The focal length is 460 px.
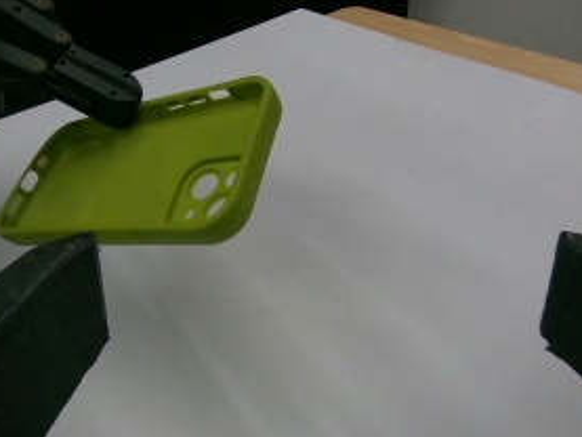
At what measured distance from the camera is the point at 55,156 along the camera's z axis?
25.1cm

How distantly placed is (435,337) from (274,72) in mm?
368

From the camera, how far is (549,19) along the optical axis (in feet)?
4.538

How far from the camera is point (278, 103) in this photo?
0.188 metres

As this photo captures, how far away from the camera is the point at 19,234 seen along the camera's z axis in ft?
0.703

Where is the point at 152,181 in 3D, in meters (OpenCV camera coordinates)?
(-0.061, -0.016, 0.199)

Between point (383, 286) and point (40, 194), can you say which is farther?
point (383, 286)

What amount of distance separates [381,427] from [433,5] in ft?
5.757

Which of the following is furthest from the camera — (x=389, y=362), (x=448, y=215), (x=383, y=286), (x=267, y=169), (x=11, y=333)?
(x=267, y=169)

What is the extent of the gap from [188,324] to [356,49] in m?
0.396

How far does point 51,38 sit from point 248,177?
133mm

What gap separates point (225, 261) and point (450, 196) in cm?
16.1

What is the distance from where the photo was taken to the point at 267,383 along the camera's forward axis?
0.757 ft

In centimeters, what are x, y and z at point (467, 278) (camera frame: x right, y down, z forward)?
(10.2, 3.5, 26.6)

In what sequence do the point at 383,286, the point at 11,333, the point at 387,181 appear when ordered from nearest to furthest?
the point at 11,333 → the point at 383,286 → the point at 387,181

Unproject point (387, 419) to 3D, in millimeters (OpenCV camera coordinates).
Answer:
(44, 92, 210)

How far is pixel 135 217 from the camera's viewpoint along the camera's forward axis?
19.0cm

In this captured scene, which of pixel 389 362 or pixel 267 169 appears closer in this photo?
pixel 389 362

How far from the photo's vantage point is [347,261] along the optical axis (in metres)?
0.286

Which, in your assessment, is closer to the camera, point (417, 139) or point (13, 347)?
point (13, 347)

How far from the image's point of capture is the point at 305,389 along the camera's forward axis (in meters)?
0.226

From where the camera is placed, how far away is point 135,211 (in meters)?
0.192

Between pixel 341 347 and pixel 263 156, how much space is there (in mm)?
118
